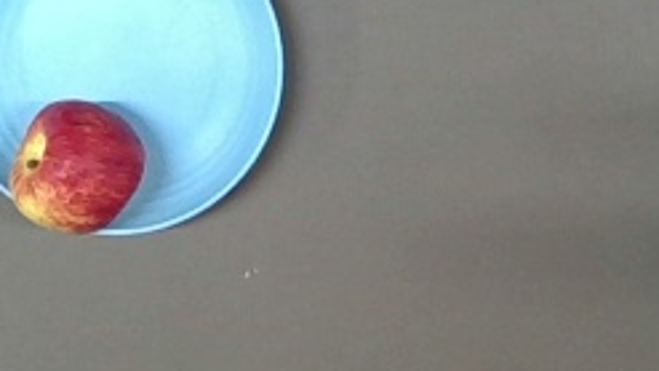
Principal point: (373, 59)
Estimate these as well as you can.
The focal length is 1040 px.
**Question:** position of the apple wrt camera, x right, y down, z forward, units cm?
**Answer:** (-16.2, 6.0, 56.7)

